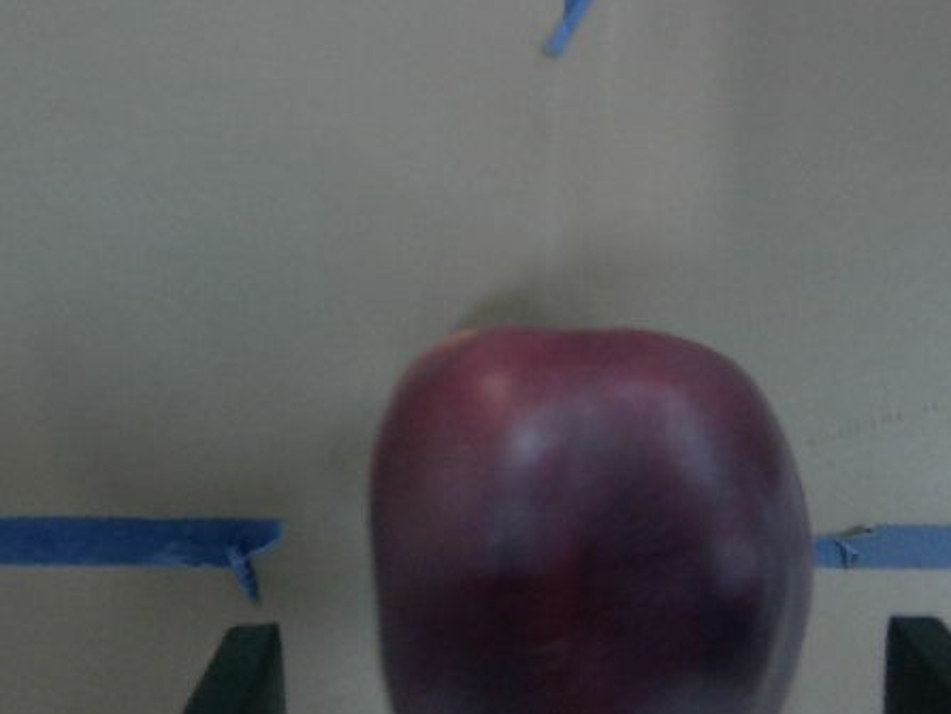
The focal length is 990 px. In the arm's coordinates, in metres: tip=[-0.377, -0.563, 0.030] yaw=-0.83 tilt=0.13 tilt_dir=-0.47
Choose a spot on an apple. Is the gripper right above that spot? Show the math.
Apple: at (591, 563)
Going straight down, the gripper lands at: (562, 609)
Error right in the picture ≈ 0.005 m
Error up in the picture ≈ 0.007 m
Picture right, in the arm's axes = (cos(yaw), sin(yaw)) = (cos(-0.83), sin(-0.83)) = (0.675, -0.738)
Picture up, in the arm's axes = (-sin(yaw), cos(yaw)) = (0.738, 0.675)
Move = error right · picture right + error up · picture up = 0.005 · (0.675, -0.738) + 0.007 · (0.738, 0.675) = (0.009, 0.001) m
Target = tip + move = (-0.377, -0.563) + (0.009, 0.001) = (-0.368, -0.562) m
Distance to move = √(0.009² + 0.001²) = 0.009 m
Lined up (within 0.02 m)? 0.009 < 0.02, so yes
